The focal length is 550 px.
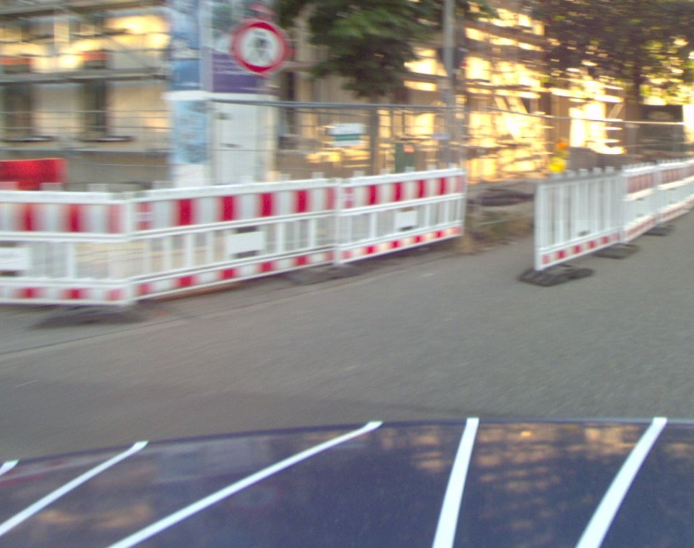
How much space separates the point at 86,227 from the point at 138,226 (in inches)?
14.8

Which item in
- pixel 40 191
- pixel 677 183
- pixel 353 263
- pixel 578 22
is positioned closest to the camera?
pixel 353 263

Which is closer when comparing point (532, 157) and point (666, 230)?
point (666, 230)

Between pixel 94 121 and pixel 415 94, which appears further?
pixel 94 121

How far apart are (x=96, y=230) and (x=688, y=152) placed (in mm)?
18373

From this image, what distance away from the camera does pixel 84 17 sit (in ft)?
54.7

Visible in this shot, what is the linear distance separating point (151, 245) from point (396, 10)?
17.3 feet

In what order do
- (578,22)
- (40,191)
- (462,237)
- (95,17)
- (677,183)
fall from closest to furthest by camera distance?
(462,237)
(677,183)
(40,191)
(578,22)
(95,17)

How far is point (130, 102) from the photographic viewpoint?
17.2 metres

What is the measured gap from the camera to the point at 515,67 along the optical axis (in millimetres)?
19662

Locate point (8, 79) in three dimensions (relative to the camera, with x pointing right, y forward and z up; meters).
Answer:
(-9.44, 17.72, 5.77)

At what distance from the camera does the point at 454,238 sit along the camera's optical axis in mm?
7696

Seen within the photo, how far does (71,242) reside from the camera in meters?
5.35

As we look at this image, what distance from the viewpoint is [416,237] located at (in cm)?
722

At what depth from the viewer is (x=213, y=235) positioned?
584cm

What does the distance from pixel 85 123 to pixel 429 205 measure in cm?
1452

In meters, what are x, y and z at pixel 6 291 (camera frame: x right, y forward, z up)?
(-3.20, 6.55, -0.06)

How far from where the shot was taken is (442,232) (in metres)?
8.31

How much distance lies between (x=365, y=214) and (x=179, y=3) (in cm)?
361

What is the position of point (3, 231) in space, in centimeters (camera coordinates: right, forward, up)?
(-277, 548, 44)

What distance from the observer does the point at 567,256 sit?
6.18 m

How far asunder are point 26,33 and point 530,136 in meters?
17.6

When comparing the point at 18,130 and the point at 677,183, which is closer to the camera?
the point at 677,183
